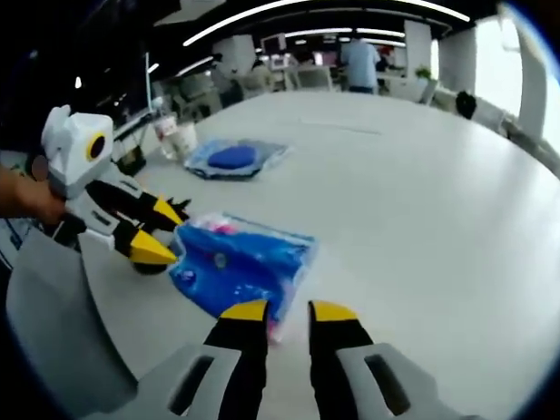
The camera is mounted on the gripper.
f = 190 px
The distance from the camera to the spot at (348, 83) is 2058 millimeters.
Of the spot at (236, 270) and the spot at (337, 70), the lower depth value goes to the spot at (236, 270).
The distance of the spot at (274, 362) from the blue packet at pixel (237, 268) is about 87 millimeters.
The camera is separated from the blue packet at pixel (237, 268) by 161 millimeters.
